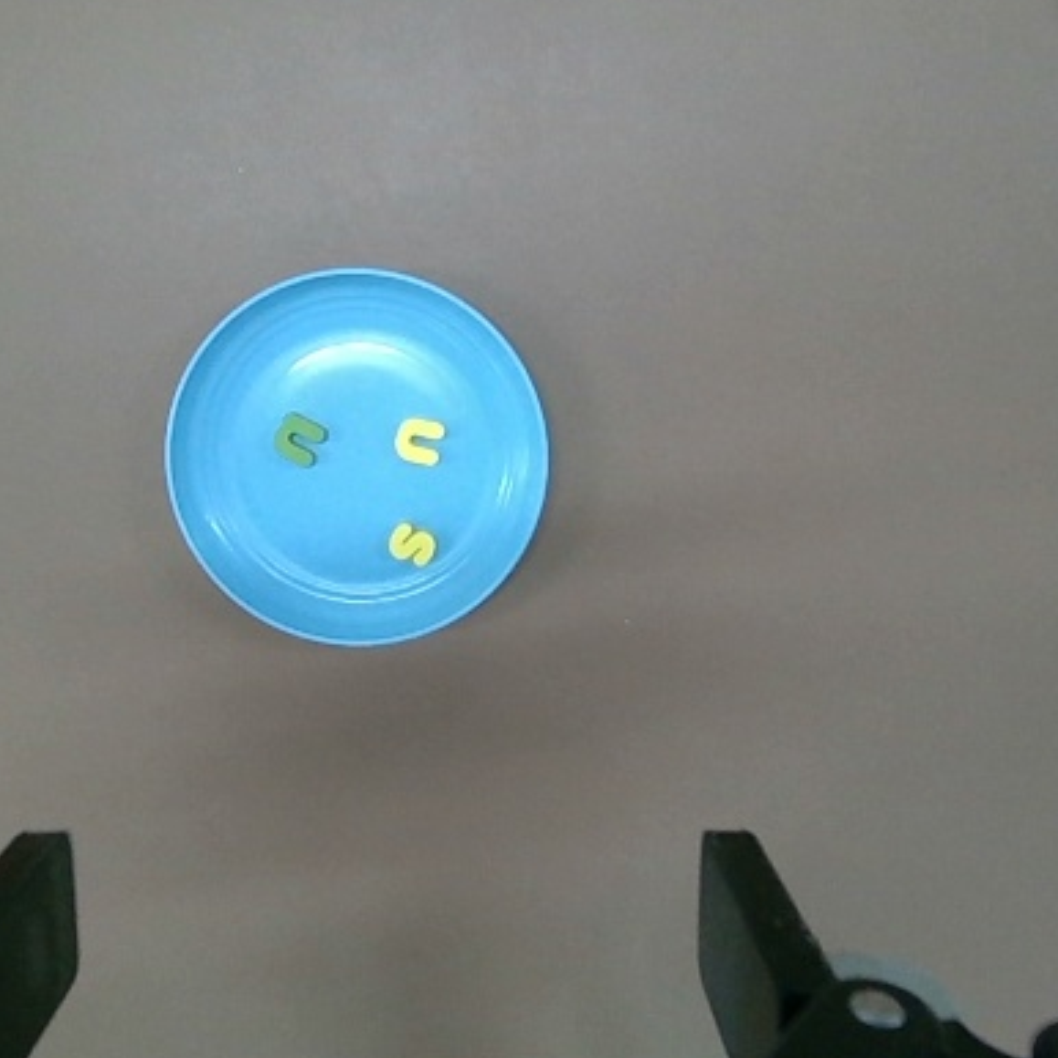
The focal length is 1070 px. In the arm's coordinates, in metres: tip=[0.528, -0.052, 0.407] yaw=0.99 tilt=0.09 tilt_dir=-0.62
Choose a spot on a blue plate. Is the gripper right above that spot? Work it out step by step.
Blue plate: pixel (354, 415)
Going straight down, the gripper lands at: (441, 438)
Error right in the picture ≈ -0.046 m
Error up in the picture ≈ 0.013 m
Picture right, in the arm's axes = (cos(yaw), sin(yaw)) = (cos(0.99), sin(0.99)) = (0.549, 0.836)
Picture up, in the arm's axes = (-sin(yaw), cos(yaw)) = (-0.836, 0.549)
Move = error right × picture right + error up × picture up = -0.046 × (0.549, 0.836) + 0.013 × (-0.836, 0.549) = (-0.036, -0.031) m
Goal = tip + move = (0.528, -0.052) + (-0.036, -0.031) = (0.492, -0.083) m
Length of the move = √((-0.036)² + (-0.031)²) = 0.048 m
Lined up (within 0.02 m)? 0.048 ≥ 0.02, so no
